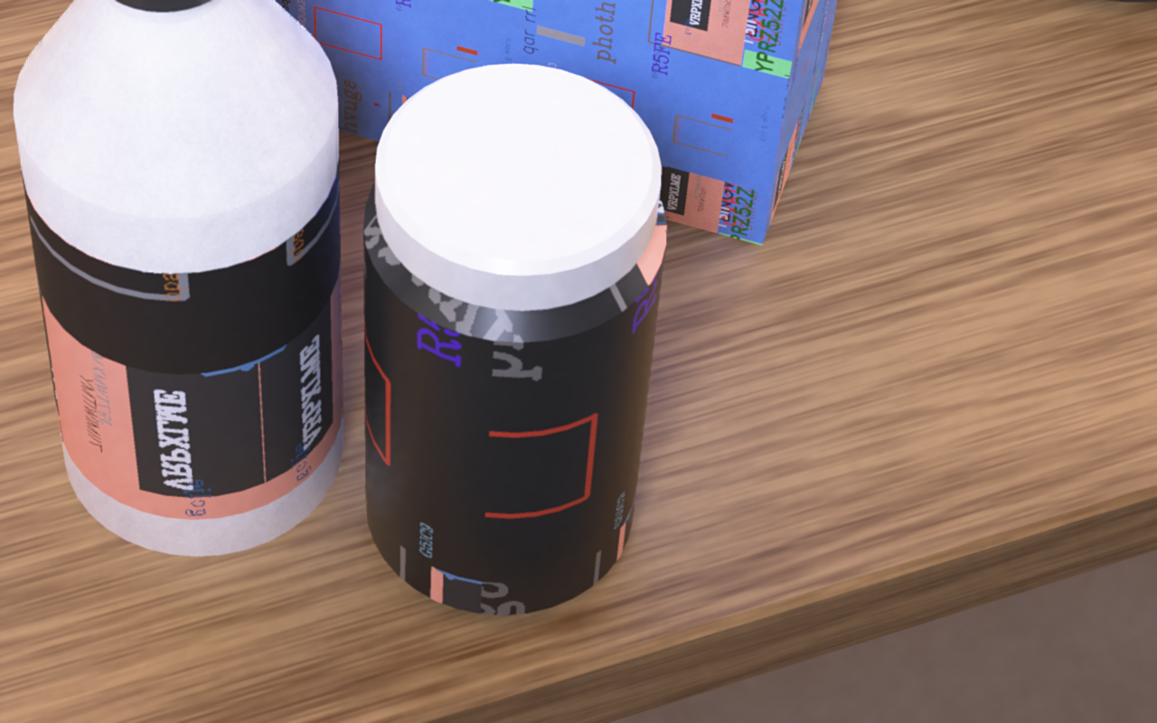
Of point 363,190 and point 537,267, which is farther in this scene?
point 363,190

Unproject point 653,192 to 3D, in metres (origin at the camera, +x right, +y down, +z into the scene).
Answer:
(0.015, -0.034, 0.574)

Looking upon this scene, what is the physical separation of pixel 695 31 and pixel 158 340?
16.2 cm

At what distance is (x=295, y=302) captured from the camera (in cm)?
60.8

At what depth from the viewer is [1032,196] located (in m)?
0.749

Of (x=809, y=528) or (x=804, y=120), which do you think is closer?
(x=809, y=528)

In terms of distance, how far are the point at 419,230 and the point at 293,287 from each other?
0.051 meters

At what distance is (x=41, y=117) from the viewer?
575 millimetres

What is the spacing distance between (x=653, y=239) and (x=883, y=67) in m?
0.208

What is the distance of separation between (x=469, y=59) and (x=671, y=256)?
0.073 m

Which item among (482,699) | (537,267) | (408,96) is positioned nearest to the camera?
(537,267)

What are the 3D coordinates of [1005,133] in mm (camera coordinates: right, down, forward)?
(115, -62, 763)

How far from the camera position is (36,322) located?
0.704m

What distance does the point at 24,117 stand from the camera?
58.0 centimetres

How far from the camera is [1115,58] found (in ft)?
2.570

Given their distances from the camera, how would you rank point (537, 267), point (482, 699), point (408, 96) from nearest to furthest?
point (537, 267), point (482, 699), point (408, 96)

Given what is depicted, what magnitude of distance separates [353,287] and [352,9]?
2.77 inches

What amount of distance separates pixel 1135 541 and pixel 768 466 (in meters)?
0.097

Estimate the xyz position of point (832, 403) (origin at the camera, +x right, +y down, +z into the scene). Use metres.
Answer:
(0.063, 0.010, 0.702)

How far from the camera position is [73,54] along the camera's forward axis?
0.567 metres

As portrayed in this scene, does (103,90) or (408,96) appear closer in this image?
(103,90)

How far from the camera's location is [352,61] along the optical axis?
72.7 cm

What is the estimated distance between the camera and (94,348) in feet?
2.002
